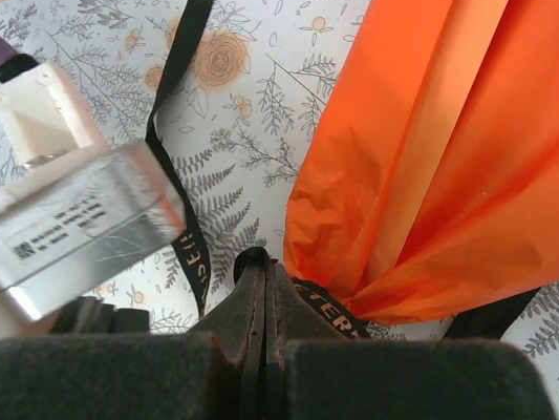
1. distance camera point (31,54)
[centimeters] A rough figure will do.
38 centimeters
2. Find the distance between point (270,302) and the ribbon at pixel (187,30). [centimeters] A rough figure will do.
28 centimeters
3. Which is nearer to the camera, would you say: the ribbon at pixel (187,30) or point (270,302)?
point (270,302)
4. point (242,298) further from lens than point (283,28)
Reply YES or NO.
NO
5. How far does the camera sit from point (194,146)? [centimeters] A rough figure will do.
31 centimeters
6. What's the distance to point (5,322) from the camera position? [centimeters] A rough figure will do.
10 centimeters
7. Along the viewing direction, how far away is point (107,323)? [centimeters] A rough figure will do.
14 centimeters
